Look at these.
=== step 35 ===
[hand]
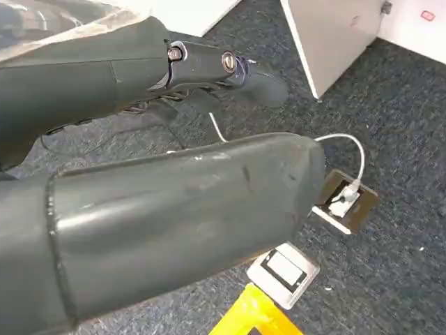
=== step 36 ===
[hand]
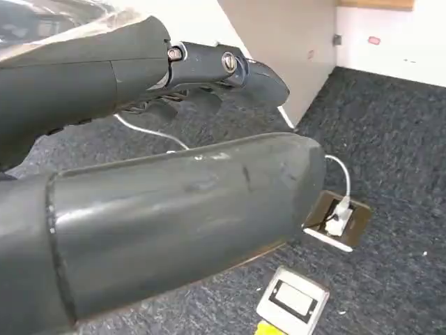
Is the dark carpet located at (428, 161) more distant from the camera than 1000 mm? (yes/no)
no
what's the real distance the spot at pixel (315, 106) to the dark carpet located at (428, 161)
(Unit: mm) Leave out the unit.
317
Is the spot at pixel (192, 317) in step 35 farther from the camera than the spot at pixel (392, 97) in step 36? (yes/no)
no
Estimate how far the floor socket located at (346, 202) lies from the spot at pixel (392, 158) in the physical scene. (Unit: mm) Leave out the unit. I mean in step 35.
161
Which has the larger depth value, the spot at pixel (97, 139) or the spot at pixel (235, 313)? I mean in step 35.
spot at pixel (97, 139)
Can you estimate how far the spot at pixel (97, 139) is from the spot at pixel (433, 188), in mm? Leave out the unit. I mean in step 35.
914
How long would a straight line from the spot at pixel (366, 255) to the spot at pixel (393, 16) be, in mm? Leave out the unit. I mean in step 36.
570
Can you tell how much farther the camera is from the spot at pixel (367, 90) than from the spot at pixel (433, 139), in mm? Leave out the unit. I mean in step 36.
125
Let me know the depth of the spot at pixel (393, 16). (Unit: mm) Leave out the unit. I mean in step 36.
729
